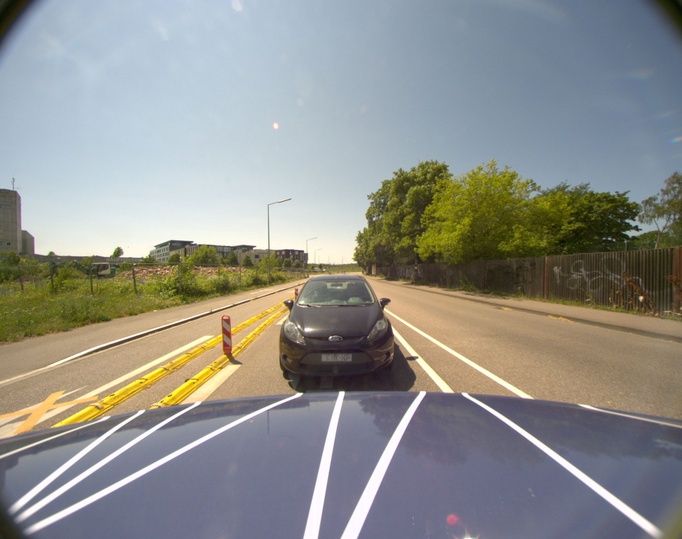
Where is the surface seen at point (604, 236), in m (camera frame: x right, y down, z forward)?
(46.97, -6.42, 42.94)

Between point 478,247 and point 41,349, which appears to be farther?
point 478,247

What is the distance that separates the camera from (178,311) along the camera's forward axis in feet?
32.8

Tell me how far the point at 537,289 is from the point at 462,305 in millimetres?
3473

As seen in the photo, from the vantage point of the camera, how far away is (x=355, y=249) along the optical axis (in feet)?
203

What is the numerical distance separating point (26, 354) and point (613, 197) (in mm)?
72607

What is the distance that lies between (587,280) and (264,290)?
19154 millimetres

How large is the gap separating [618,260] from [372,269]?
54.9 m

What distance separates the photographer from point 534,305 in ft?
34.5

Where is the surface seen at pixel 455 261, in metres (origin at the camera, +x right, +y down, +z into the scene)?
(8.22, -0.77, 17.45)

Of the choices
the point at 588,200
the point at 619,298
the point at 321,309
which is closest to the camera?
the point at 321,309

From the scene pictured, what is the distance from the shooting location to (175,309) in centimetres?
1047

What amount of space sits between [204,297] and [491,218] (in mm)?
17284

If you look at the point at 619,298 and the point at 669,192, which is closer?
the point at 619,298

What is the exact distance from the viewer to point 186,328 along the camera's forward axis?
7.47 m

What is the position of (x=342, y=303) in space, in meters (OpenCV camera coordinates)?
(0.01, 0.66, 5.02)

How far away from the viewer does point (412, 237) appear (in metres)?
22.8

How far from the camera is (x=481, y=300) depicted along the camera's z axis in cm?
1251

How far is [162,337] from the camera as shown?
6.47 metres

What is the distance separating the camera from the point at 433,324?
24.0 feet

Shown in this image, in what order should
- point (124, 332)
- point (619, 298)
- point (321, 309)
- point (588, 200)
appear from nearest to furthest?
point (321, 309)
point (124, 332)
point (619, 298)
point (588, 200)

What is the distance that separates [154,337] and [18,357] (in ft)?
7.21

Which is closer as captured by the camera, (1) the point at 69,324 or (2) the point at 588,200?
(1) the point at 69,324
